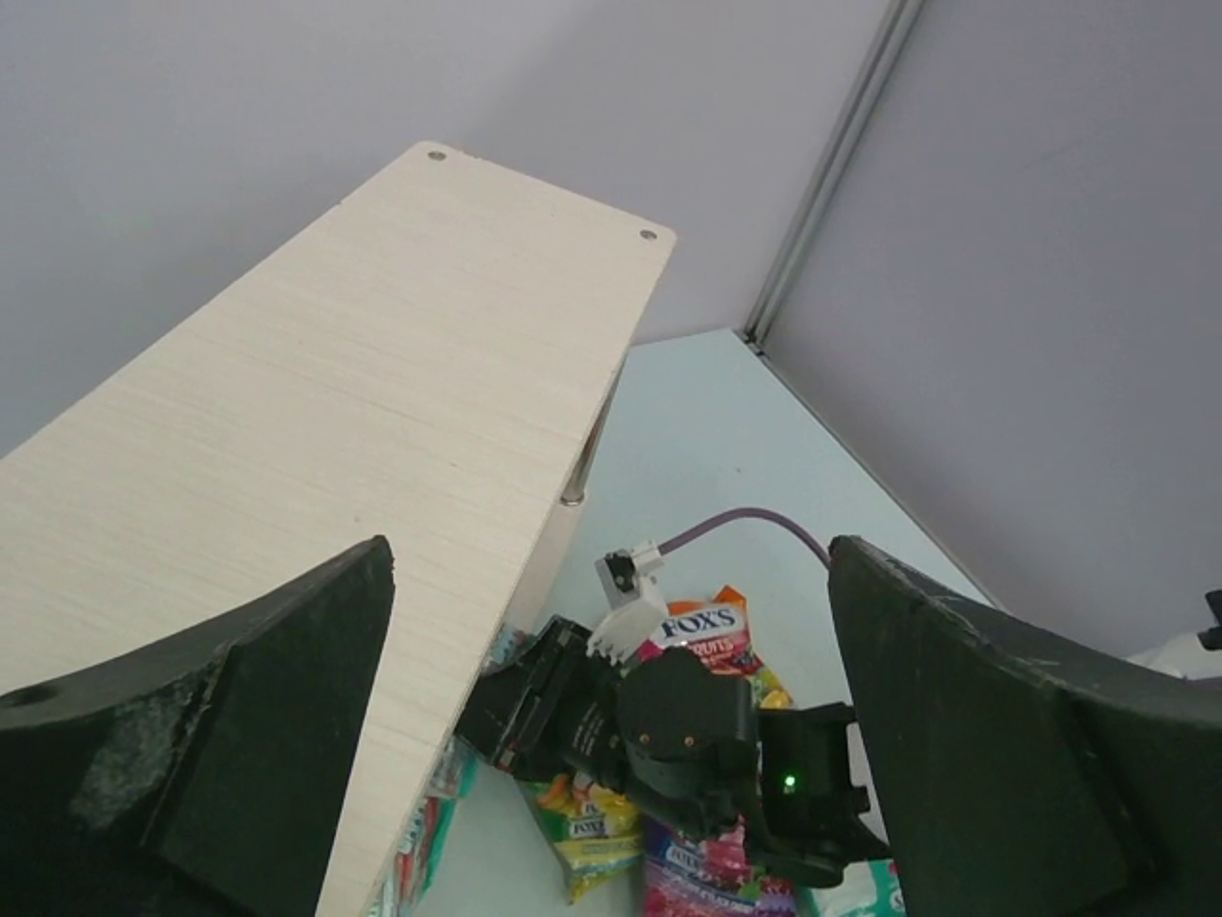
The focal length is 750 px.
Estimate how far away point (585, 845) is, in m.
0.54
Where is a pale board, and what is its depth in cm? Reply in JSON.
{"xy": [401, 381], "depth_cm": 35.8}
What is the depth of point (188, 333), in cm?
34.7
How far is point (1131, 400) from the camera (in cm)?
74.5
